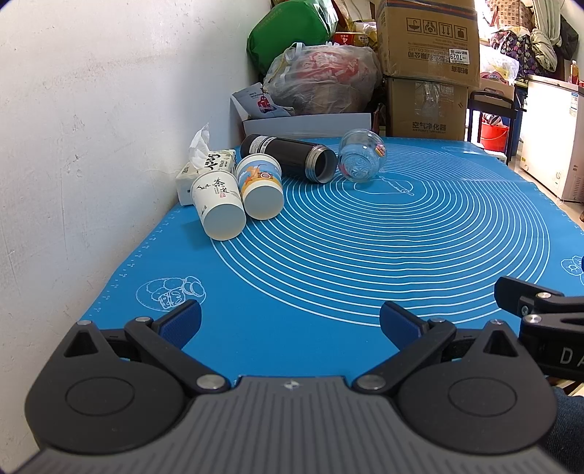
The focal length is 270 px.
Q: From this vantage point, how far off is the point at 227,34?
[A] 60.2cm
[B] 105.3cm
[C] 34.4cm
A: [A]
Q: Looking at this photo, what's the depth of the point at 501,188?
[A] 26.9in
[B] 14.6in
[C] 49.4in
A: [B]
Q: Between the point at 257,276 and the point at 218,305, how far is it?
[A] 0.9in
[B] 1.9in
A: [B]
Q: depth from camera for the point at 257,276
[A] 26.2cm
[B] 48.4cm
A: [A]
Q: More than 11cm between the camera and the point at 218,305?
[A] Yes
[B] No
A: [A]
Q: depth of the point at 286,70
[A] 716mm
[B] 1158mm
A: [A]
